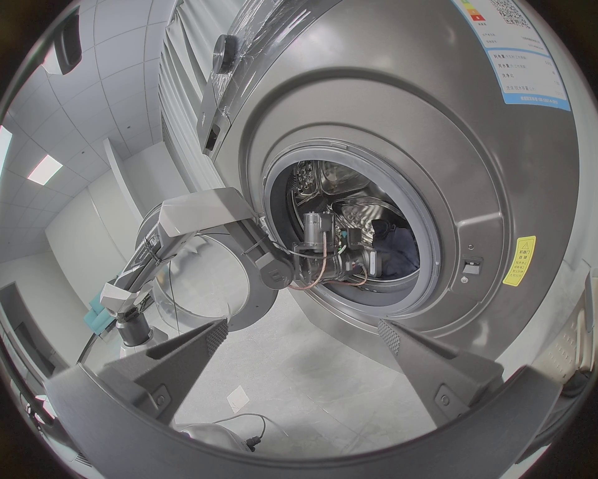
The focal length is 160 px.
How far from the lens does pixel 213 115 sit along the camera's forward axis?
0.225 metres

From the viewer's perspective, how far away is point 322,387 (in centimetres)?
41.5

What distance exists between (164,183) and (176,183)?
0.258 m

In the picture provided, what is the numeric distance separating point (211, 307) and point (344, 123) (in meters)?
0.556

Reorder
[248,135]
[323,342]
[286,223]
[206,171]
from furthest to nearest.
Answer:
[206,171] > [323,342] > [286,223] > [248,135]

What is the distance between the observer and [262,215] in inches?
14.91

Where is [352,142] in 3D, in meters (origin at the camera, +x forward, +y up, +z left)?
(0.138, 0.093, -0.051)

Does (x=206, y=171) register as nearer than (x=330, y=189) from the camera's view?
No

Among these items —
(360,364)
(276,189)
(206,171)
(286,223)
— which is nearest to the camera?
(276,189)

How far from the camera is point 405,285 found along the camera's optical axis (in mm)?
257

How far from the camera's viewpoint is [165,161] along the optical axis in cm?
260.1

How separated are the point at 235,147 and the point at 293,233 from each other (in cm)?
23.0

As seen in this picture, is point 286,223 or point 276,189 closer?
point 276,189

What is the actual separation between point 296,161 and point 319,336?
0.650 metres

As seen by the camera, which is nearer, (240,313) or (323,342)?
(240,313)

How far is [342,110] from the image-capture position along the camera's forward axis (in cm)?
12.2

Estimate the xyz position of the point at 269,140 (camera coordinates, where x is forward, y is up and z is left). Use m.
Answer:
(0.212, 0.144, 0.044)

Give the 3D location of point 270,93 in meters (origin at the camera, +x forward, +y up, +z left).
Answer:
(0.146, 0.167, 0.034)

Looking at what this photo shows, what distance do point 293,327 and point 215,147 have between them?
2.442 ft

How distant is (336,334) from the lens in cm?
51.4

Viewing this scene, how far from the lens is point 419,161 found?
0.350 ft

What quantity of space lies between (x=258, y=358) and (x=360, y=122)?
0.830 meters

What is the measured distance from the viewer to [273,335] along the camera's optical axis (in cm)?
69.7
